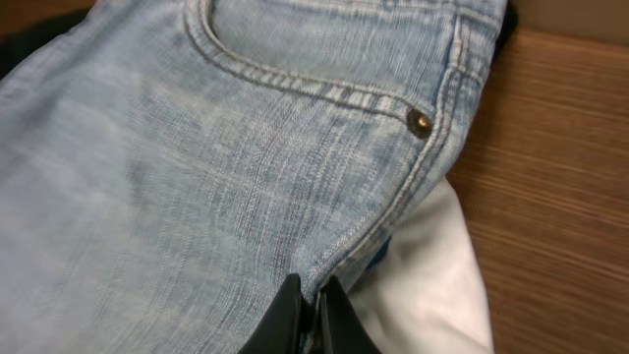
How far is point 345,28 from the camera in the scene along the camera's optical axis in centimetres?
12.9

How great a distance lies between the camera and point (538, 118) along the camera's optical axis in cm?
15.1

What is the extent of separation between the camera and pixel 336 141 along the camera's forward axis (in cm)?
10.9

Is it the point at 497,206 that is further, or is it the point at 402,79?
the point at 497,206

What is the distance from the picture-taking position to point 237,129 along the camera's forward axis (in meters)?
0.116

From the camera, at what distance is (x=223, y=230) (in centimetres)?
10.7

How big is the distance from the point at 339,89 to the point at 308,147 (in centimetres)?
2.5

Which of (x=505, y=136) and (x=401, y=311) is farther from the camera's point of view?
(x=505, y=136)

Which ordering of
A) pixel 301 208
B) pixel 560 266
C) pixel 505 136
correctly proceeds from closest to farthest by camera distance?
pixel 301 208 → pixel 560 266 → pixel 505 136

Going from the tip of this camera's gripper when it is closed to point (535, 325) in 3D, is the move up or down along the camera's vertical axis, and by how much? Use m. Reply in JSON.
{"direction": "down", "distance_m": 0.022}

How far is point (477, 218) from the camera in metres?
0.137

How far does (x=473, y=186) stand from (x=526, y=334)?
0.061 metres

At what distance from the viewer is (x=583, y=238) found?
127 millimetres

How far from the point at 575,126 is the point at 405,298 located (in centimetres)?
11.6

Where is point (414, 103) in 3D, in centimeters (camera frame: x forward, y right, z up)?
(11.2, 3.5, 2.6)

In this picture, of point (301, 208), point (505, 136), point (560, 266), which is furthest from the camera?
point (505, 136)

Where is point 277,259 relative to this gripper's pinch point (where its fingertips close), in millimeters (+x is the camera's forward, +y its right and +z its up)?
(6, -11, 8)

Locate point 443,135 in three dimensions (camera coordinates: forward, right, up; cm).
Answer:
(10.9, 4.4, 1.5)

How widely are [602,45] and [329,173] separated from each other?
0.532ft

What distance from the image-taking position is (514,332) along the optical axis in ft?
0.389

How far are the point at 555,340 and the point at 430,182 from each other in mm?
77

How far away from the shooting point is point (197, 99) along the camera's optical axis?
0.123m

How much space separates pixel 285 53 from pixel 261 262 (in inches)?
3.22

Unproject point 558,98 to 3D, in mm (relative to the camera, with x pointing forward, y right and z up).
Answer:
(153, 118, 38)

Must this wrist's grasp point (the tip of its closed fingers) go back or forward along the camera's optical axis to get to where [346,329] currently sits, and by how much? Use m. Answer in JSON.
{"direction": "back", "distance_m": 0.033}

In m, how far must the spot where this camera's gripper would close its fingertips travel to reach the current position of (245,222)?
0.031
